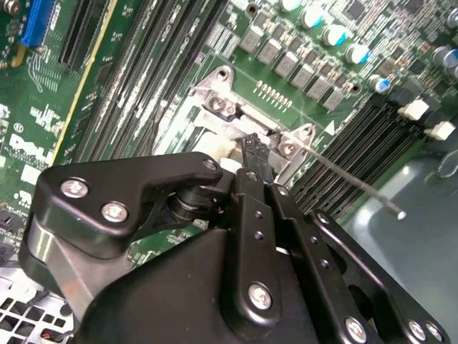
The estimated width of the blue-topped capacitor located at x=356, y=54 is 0.01 meters.
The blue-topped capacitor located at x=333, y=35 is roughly 0.01 meters across.
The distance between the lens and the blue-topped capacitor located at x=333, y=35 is 0.13 meters.
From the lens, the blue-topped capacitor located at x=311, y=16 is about 0.12 meters away.
